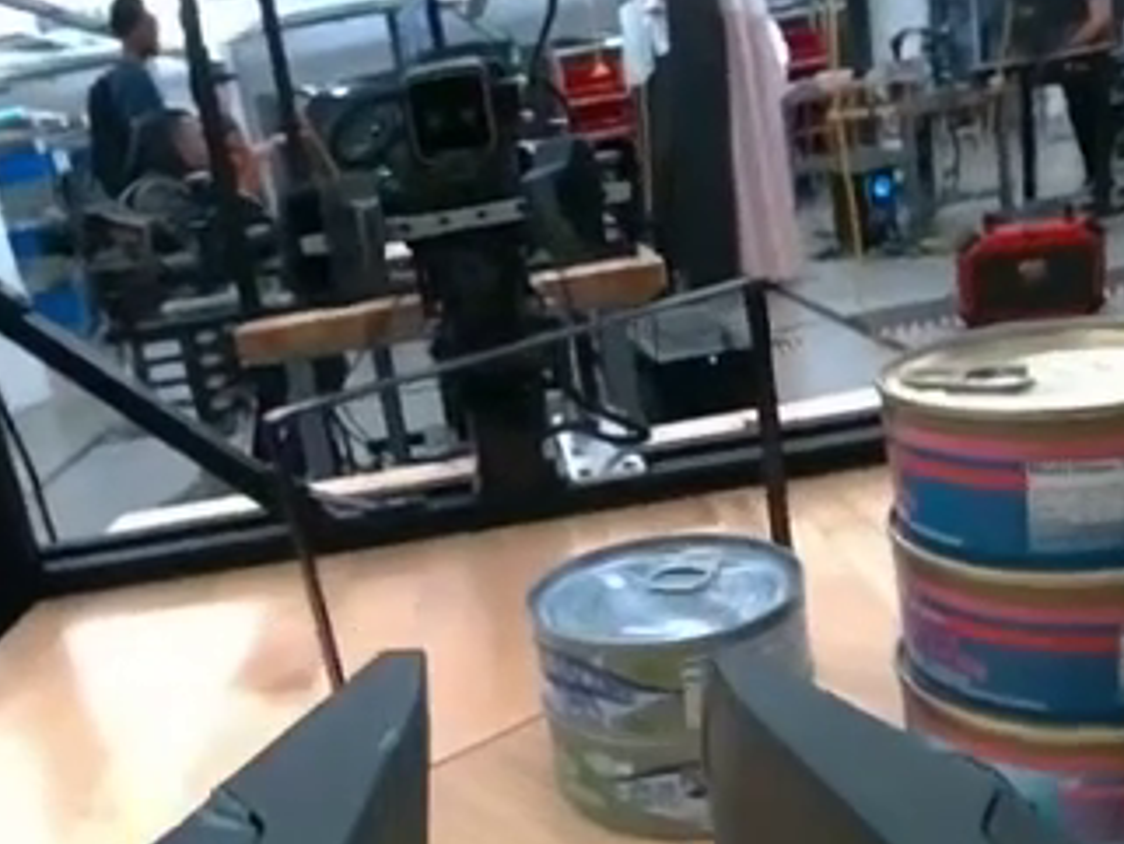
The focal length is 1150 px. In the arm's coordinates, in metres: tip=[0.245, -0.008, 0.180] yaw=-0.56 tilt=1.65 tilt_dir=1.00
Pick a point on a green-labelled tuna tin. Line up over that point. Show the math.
Green-labelled tuna tin: pixel (677, 597)
Where the gripper would land: below the picture
Error right in the picture ~ 0.040 m
Error up in the picture ~ 0.219 m
Picture right, in the arm's axes = (cos(yaw), sin(yaw)) = (cos(-0.56), sin(-0.56)) = (0.847, -0.531)
Picture up, in the arm's axes = (-sin(yaw), cos(yaw)) = (0.531, 0.847)
Move = error right * picture right + error up * picture up = 0.040 * (0.847, -0.531) + 0.219 * (0.531, 0.847) = (0.150, 0.164) m
Goal = tip + move = (0.245, -0.008) + (0.150, 0.164) = (0.395, 0.156) m
Distance to move = sqrt(0.150**2 + 0.164**2) = 0.222 m
Lined up to begin with (within 0.02 m)? 0.222 >= 0.02, so no
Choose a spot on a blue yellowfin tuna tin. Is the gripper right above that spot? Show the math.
Blue yellowfin tuna tin: pixel (1059, 418)
Where the gripper would land: below the picture
Error right in the picture ~ 0.119 m
Error up in the picture ~ 0.149 m
Picture right, in the arm's axes = (cos(yaw), sin(yaw)) = (cos(-0.56), sin(-0.56)) = (0.847, -0.531)
Picture up, in the arm's axes = (-sin(yaw), cos(yaw)) = (0.531, 0.847)
Move = error right * picture right + error up * picture up = 0.119 * (0.847, -0.531) + 0.149 * (0.531, 0.847) = (0.180, 0.063) m
Goal = tip + move = (0.245, -0.008) + (0.180, 0.063) = (0.425, 0.055) m
Distance to move = sqrt(0.180**2 + 0.063**2) = 0.191 m
Lined up (within 0.02 m)? 0.191 >= 0.02, so no
